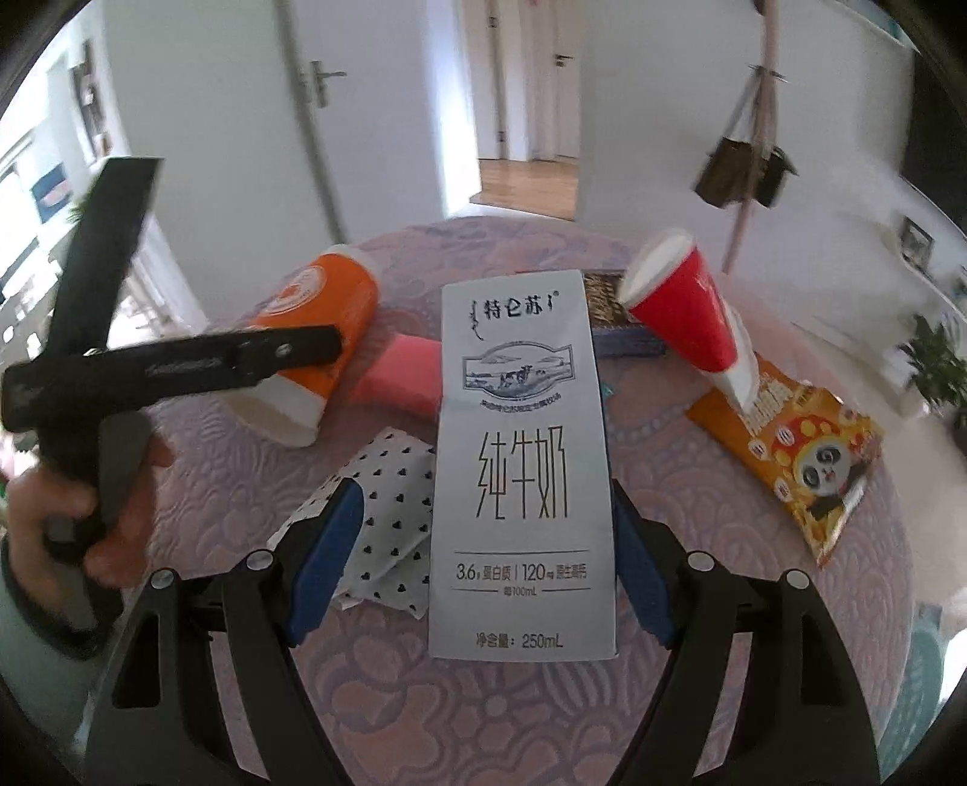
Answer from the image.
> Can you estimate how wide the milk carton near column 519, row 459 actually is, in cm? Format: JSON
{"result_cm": 5.2}
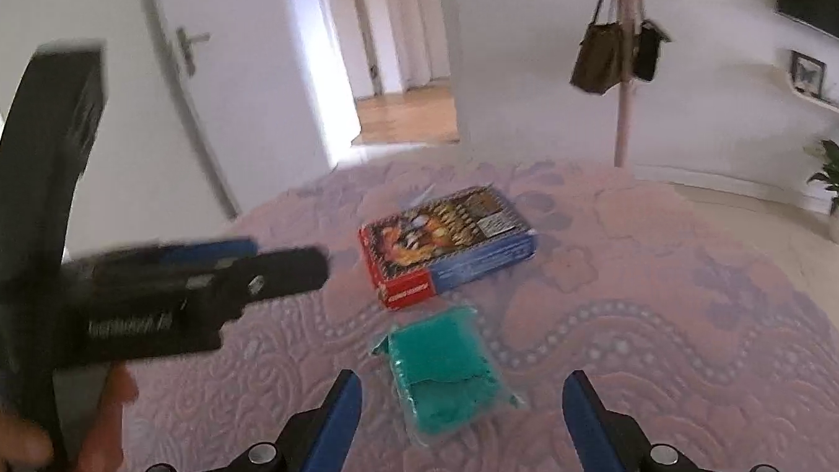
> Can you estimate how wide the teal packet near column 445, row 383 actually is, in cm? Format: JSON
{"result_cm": 3.9}
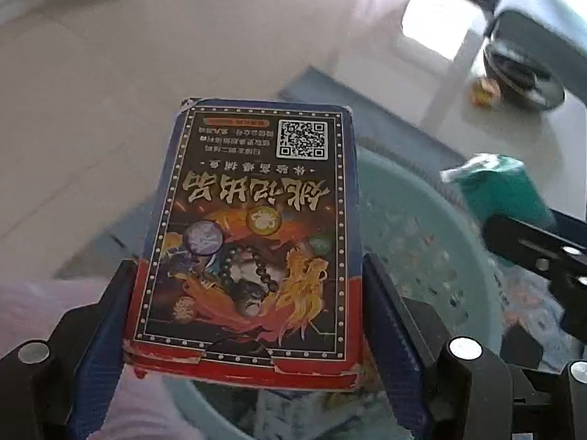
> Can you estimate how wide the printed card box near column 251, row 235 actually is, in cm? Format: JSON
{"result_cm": 5.5}
